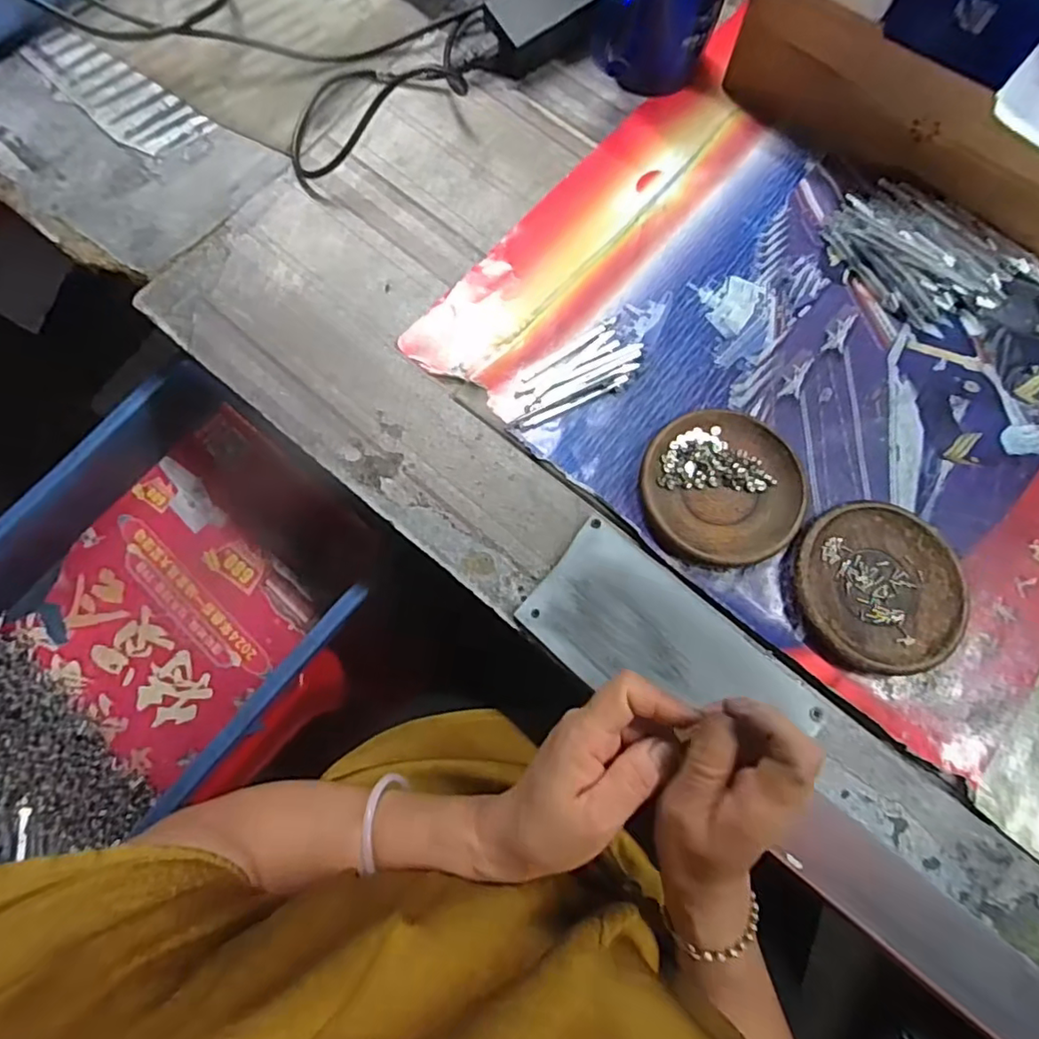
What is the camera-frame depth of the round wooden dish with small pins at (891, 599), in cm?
41.5
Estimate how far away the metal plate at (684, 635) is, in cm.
40.4
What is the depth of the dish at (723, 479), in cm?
43.5
